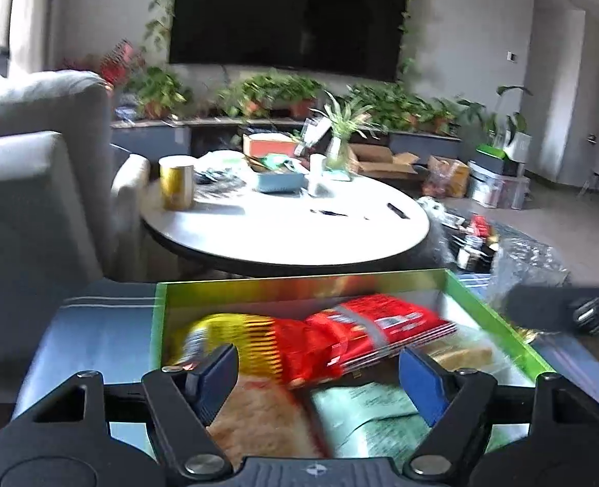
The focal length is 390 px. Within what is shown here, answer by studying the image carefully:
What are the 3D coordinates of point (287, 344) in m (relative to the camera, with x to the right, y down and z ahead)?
(-0.009, 0.075, 0.281)

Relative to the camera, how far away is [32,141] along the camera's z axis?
343mm

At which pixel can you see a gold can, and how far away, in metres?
(178, 183), 0.858 metres

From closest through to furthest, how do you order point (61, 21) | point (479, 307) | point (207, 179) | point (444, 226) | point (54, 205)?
point (479, 307)
point (54, 205)
point (207, 179)
point (444, 226)
point (61, 21)

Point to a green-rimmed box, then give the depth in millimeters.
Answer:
(487, 309), 308 millimeters

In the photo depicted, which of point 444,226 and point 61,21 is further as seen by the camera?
point 61,21

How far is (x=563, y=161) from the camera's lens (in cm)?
345.3

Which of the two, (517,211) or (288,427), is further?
(517,211)

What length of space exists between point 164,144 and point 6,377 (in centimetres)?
176.9

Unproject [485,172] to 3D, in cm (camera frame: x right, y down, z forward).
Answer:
(131.2, -52.0, 248.8)

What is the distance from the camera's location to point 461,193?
8.592 ft

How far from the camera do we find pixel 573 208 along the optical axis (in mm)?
3042

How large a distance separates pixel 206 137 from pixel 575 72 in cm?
373.4

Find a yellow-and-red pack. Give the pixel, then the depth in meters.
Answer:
(260,340), 0.280 meters

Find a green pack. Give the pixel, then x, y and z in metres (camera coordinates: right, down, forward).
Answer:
[368, 417], at (0.044, 0.110, 0.225)

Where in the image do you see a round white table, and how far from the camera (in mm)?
[286, 221], 873 mm

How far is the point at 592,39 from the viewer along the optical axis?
2.86 m

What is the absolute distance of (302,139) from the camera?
1.31 metres

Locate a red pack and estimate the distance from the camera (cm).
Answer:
(384, 329), 27.0 cm

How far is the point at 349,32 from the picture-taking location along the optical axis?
231.3 centimetres

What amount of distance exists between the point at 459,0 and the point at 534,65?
133.5 centimetres

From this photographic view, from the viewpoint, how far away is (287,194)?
1.03 meters

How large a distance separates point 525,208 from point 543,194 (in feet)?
2.56
